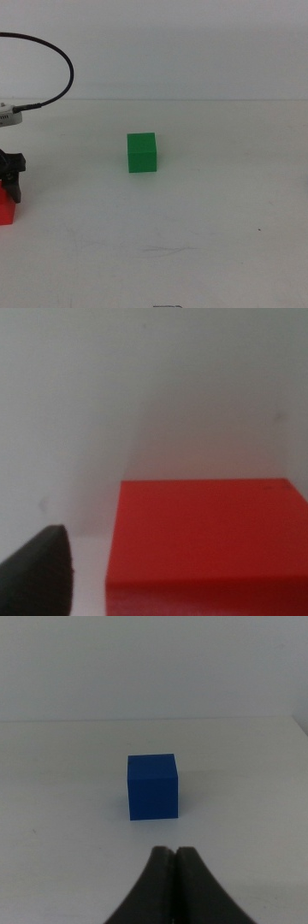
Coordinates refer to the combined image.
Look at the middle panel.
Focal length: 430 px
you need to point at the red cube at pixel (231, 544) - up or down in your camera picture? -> Up, in the image.
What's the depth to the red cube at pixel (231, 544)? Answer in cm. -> Estimated at 9.7 cm.
